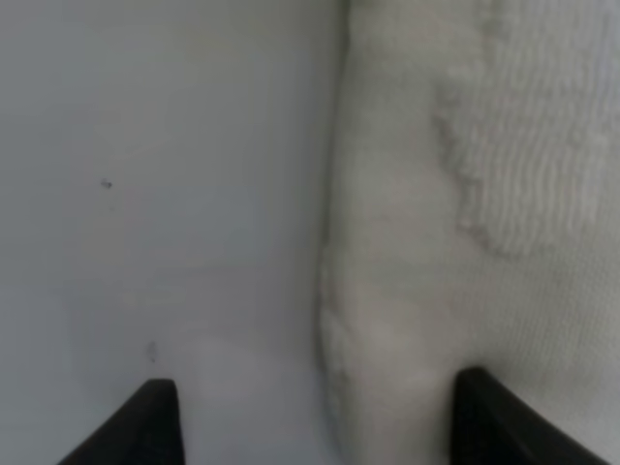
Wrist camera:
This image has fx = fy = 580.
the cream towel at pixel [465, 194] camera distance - 100 millimetres
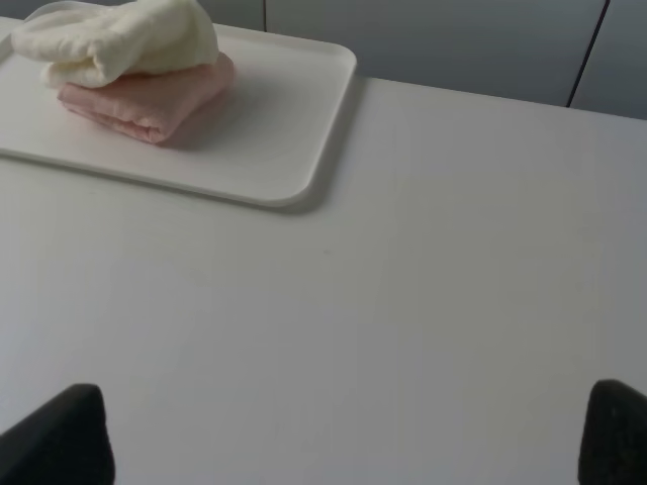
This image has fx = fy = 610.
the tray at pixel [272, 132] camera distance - 579 millimetres
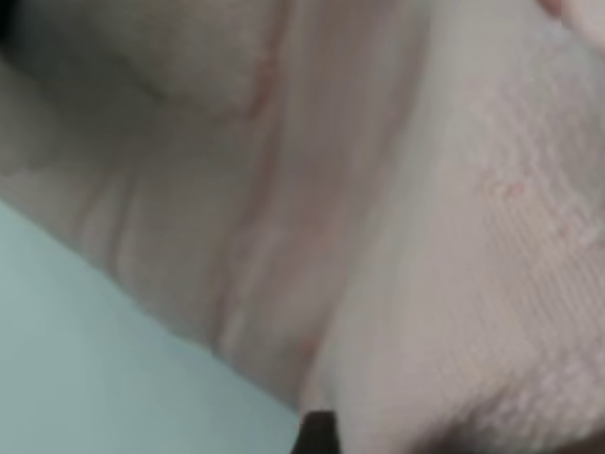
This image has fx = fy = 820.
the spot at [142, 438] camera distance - 230 millimetres
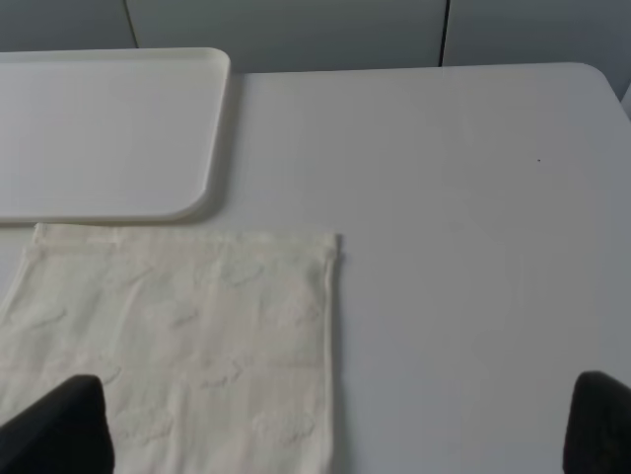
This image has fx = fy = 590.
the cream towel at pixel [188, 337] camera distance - 429 millimetres
